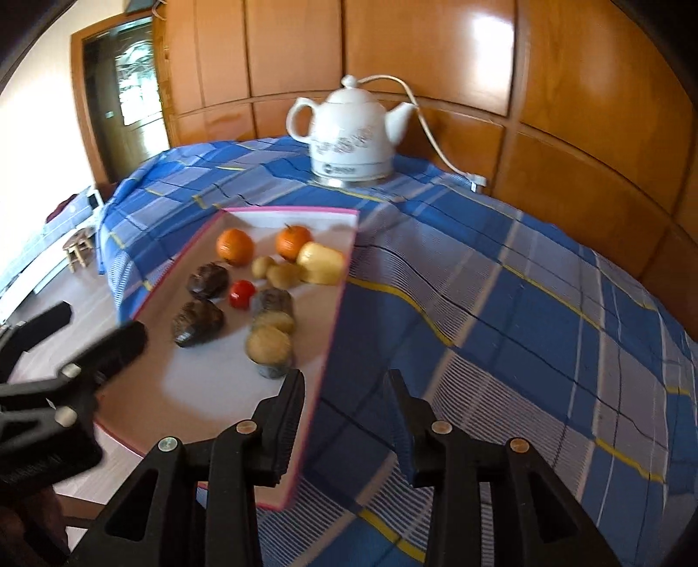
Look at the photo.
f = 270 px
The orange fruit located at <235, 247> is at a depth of 0.260 m.
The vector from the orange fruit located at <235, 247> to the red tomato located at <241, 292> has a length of 0.062 m.
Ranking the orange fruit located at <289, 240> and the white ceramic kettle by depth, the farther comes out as the white ceramic kettle.
